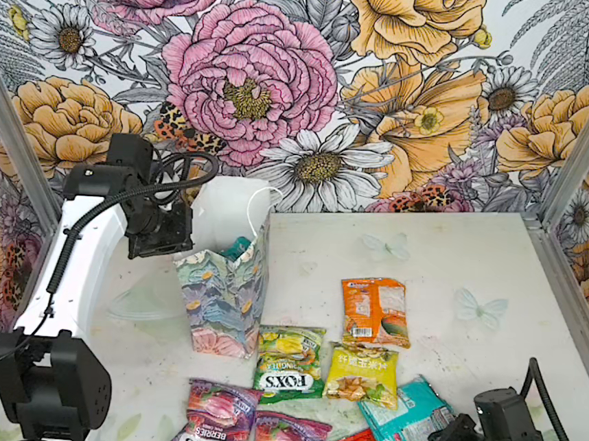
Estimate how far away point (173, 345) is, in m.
1.014
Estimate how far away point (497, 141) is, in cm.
112.1
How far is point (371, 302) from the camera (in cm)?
104.6
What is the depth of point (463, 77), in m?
1.011
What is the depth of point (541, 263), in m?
1.153
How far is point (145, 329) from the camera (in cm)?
104.6
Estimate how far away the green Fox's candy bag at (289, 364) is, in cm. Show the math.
Endpoints: (255, 361), (323, 366)
True size ~ 12.6 cm
Size in pixels = sqrt((323 - 255)**2 + (366 - 361)**2) = 68 px
Focal length ~ 520 px
Distance = focal length * true size / size in pixels = 520 * 12.6 / 68 = 96.4 cm
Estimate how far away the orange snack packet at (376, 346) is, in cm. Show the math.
Endpoints: (344, 343), (408, 348)
True size ~ 12.2 cm
Size in pixels = sqrt((408 - 344)**2 + (348 - 343)**2) = 64 px
Distance = focal length * true size / size in pixels = 520 * 12.2 / 64 = 99.1 cm
